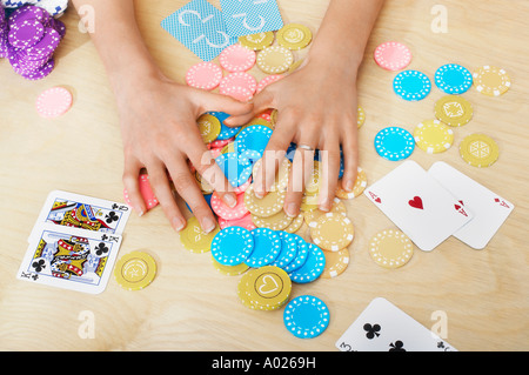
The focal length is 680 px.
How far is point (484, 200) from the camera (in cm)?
60.6
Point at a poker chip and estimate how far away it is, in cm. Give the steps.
Location: (265, 288)
Opposite edges: (238, 293), (290, 283)
Apparent size = √((290 − 238)² + (293 − 283)²) = 53 px
Real size ≈ 4.5 cm
Depth = focal length × real size ÷ apparent size = 680 × 4.5 ÷ 53 = 57.7 cm
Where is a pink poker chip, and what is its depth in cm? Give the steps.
Location: (227, 209)
Opposite edges: (211, 203), (247, 211)
Apparent size = √((247 − 211)² + (211 − 203)²) = 37 px
Real size ≈ 3.4 cm
Depth = focal length × real size ÷ apparent size = 680 × 3.4 ÷ 37 = 62.5 cm
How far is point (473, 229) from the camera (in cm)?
59.4
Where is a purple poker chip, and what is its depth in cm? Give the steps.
Location: (25, 33)
Opposite edges: (7, 39), (44, 27)
Apparent size = √((44 − 7)² + (39 − 27)²) = 39 px
Real size ≈ 3.9 cm
Depth = focal length × real size ÷ apparent size = 680 × 3.9 ÷ 39 = 68.0 cm
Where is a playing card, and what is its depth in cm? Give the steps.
Location: (389, 332)
Opposite edges: (348, 328), (456, 350)
Apparent size = √((456 − 348)² + (350 − 328)²) = 110 px
Real size ≈ 9.1 cm
Depth = focal length × real size ÷ apparent size = 680 × 9.1 ÷ 110 = 56.3 cm
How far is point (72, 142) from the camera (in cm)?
66.4
